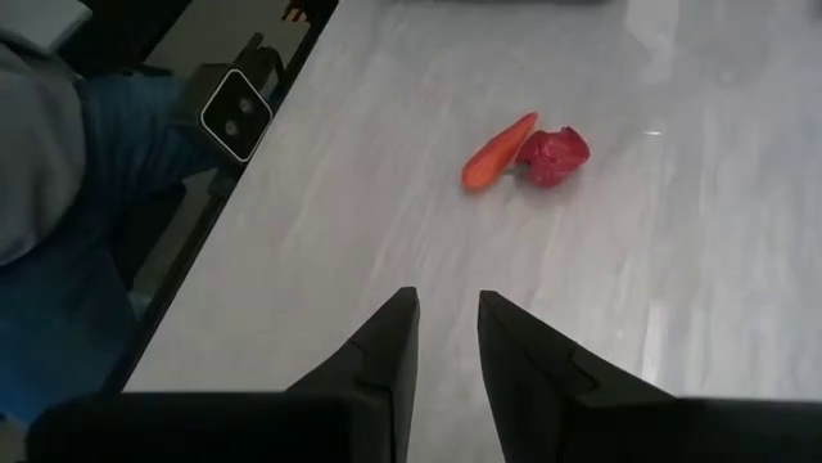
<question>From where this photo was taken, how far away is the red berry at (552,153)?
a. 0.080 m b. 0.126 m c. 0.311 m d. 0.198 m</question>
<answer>d</answer>
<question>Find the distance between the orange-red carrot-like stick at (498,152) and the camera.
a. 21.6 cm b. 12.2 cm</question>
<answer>a</answer>
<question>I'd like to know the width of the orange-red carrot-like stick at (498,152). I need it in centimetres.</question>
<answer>1.7 cm</answer>
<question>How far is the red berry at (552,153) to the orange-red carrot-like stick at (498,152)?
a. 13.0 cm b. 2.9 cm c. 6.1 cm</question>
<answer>b</answer>
